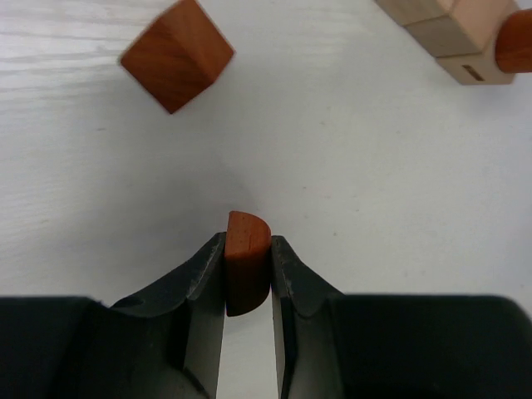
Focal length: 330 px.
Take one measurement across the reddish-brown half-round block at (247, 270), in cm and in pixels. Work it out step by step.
Real span ≈ 4.1 cm
Edges: (247, 214), (247, 312)
Span in pixels = 312 − 214 = 98 px
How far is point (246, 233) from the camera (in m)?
0.133
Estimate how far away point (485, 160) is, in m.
0.229
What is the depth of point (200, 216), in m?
0.160
